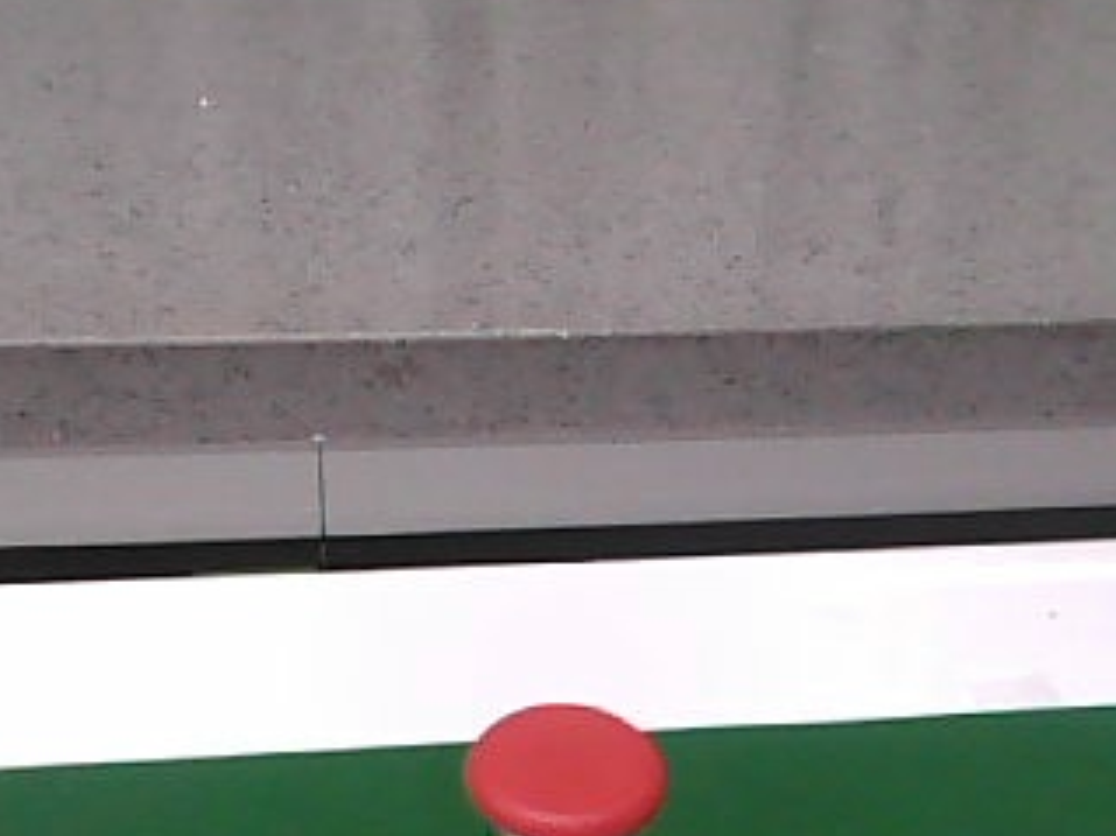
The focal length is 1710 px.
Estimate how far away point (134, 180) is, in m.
0.62
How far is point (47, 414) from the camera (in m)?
0.54
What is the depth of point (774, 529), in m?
0.62
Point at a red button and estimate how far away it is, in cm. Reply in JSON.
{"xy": [564, 774], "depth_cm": 30.2}
